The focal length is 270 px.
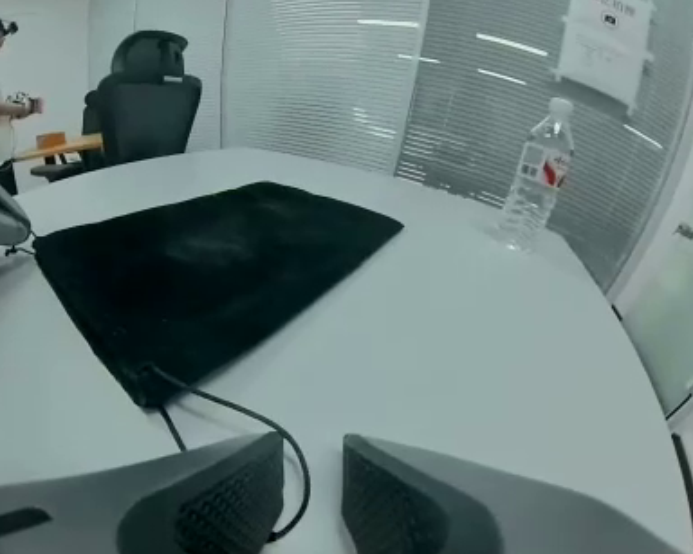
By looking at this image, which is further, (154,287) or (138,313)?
(154,287)

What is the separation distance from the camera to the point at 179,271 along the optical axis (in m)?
0.19

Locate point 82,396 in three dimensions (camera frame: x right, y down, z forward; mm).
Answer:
(-131, 57, 91)

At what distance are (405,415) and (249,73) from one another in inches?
66.73

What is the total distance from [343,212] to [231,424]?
0.979 feet

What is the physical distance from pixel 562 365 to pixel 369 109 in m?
1.23

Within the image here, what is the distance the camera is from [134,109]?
67.0 centimetres

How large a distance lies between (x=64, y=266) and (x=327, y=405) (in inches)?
9.67

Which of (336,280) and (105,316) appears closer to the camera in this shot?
(105,316)

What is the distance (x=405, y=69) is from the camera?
0.99 meters

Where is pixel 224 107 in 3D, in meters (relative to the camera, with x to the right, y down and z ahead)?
(-0.681, -1.013, 1.390)

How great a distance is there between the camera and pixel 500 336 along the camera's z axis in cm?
20.2

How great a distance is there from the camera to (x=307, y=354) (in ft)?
0.49

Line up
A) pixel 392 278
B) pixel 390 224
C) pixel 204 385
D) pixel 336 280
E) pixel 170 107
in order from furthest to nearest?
pixel 170 107, pixel 390 224, pixel 392 278, pixel 336 280, pixel 204 385

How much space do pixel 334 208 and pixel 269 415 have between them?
0.966 feet

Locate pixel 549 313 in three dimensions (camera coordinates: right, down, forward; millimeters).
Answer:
(212, 33, 253)

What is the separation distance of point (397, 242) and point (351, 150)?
1.06 meters

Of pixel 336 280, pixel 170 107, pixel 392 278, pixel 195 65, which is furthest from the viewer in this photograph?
pixel 195 65

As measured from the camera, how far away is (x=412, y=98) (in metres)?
1.03

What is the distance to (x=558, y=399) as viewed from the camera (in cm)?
15.3

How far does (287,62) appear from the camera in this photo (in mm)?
1149

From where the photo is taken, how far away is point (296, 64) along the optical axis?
1.14 meters

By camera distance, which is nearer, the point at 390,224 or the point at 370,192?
the point at 390,224
